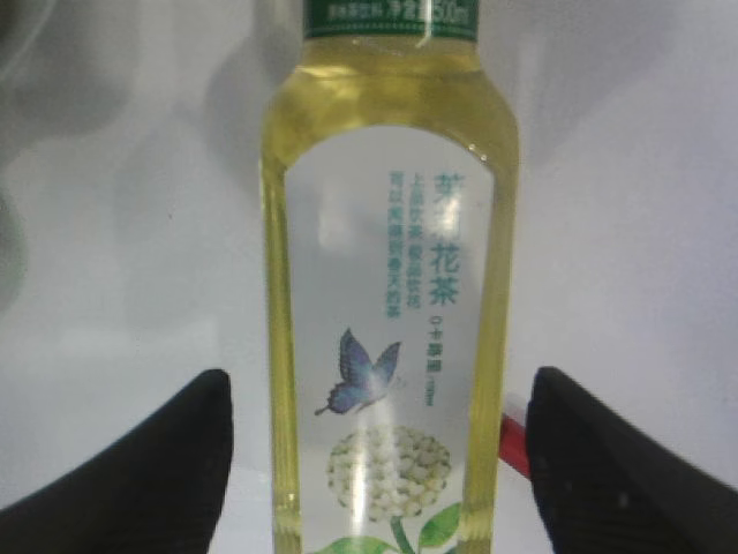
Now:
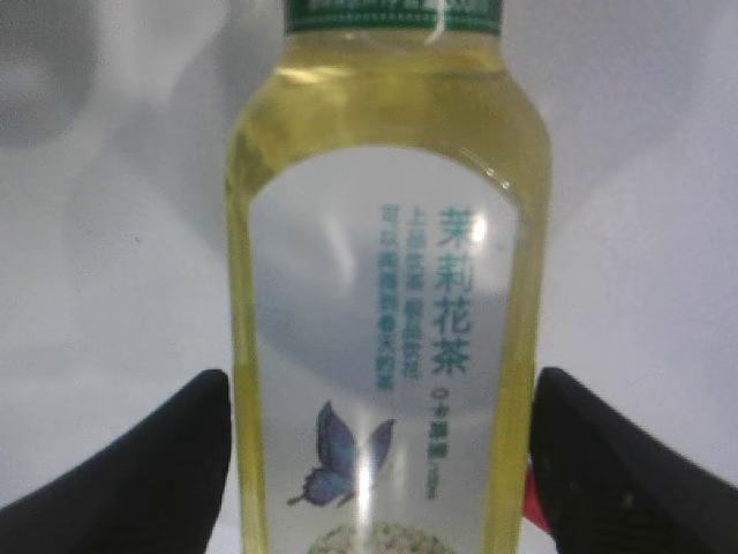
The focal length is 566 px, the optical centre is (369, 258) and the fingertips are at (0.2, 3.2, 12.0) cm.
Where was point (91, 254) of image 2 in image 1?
[135, 225]
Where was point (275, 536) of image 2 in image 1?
[303, 441]
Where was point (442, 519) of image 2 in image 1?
[437, 423]
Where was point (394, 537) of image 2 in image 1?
[401, 437]
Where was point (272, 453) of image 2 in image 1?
[302, 372]
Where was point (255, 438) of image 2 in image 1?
[288, 361]
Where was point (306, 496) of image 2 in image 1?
[330, 407]
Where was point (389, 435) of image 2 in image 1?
[396, 354]
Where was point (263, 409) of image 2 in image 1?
[295, 335]
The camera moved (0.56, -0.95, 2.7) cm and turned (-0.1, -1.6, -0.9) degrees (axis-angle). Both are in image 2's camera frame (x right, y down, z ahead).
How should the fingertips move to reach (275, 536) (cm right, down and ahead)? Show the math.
In image 1: (303, 441)
Lens distortion: small
With the camera's turn undone = (303, 441) rotated by (0.1, 1.6, 0.9) degrees = (316, 438)
Disparity in y = 438 - 536 = -98 px
Pixels from centre = 438 - 258 = 180 px
Depth = (focal length * move down - pixels from centre * move ahead) / disparity = (566 * (-0.95) - 180 * 2.7) / (-98) = (-537.7 - 486) / (-98) = -1023.7 / (-98) = 10.4 cm
Right of the camera = (x - centre x) * depth / focal length = (275 - 369) * 10.4 / 566 = -1.7 cm
Down from the camera = (y - centre y) * depth / focal length = (536 - 258) * 10.4 / 566 = 5.1 cm
Offset = (right, down, depth) - fingertips = (-1.7, 5.1, 10.4) - (0.2, 3.2, 12.0) = (-1.9, 1.9, -1.6) cm
Between the fingers? maybe
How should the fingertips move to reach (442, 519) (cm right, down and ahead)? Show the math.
In image 1: (437, 423)
Lens distortion: small
With the camera's turn undone = (437, 423) rotated by (0.1, 1.6, 0.9) degrees = (450, 424)
Disparity in y = 424 - 519 = -95 px
Pixels from centre = 424 - 258 = 166 px
Depth = (focal length * move down - pixels from centre * move ahead) / disparity = (566 * (-0.95) - 166 * 2.7) / (-95) = (-537.7 - 448.2) / (-95) = -985.9 / (-95) = 10.4 cm
Right of the camera = (x - centre x) * depth / focal length = (442 - 369) * 10.4 / 566 = 1.3 cm
Down from the camera = (y - centre y) * depth / focal length = (519 - 258) * 10.4 / 566 = 4.8 cm
Offset = (right, down, depth) - fingertips = (1.3, 4.8, 10.4) - (0.2, 3.2, 12.0) = (1.1, 1.6, -1.6) cm
Between the fingers? yes
